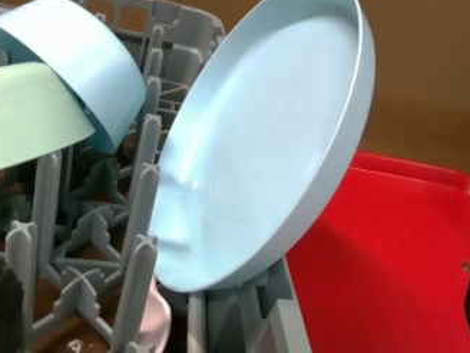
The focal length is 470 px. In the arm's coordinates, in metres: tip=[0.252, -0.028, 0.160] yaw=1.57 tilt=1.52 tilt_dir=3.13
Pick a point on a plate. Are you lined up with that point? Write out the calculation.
Plate: pixel (265, 139)
Where the gripper would land if lowered vertically: below the picture
Error right in the picture ≈ 0.031 m
Error up in the picture ≈ 0.168 m
Picture right, in the arm's axes = (cos(yaw), sin(yaw)) = (cos(1.57), sin(1.57)) = (0.001, 1.000)
Picture up, in the arm's axes = (-sin(yaw), cos(yaw)) = (-1.000, 0.001)
Move = error right × picture right + error up × picture up = 0.031 × (0.001, 1.000) + 0.168 × (-1.000, 0.001) = (-0.168, 0.031) m
Goal = tip + move = (0.252, -0.028) + (-0.168, 0.031) = (0.084, 0.003) m
Distance to move = √((-0.168)² + 0.031²) = 0.171 m
Lined up (within 0.02 m)? 0.171 ≥ 0.02, so no
